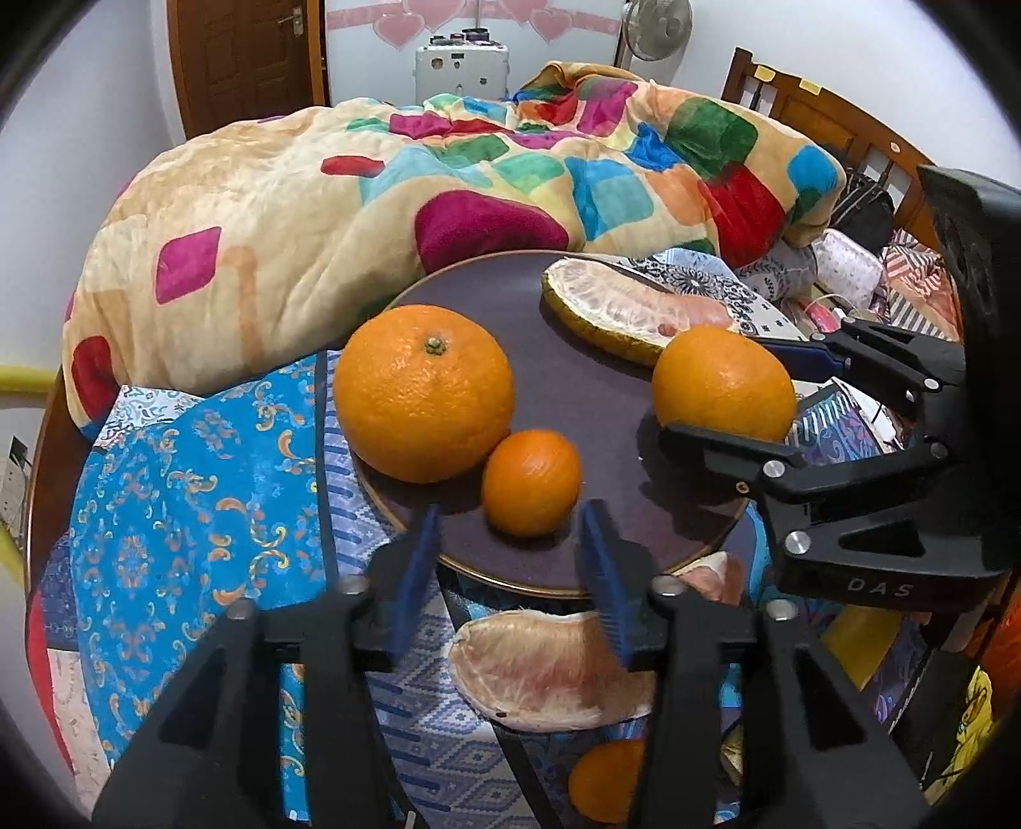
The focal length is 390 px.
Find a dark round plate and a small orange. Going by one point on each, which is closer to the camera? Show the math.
Dark round plate: at (575, 389), depth ≈ 18.6 cm
Small orange: at (533, 473), depth ≈ 11.8 cm
Compare the depths: 11.8 < 18.6
Answer: small orange
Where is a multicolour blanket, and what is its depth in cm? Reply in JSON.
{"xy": [249, 249], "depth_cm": 30.2}
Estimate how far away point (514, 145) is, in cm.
46.0
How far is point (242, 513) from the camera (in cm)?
14.1
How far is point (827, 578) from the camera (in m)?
0.07
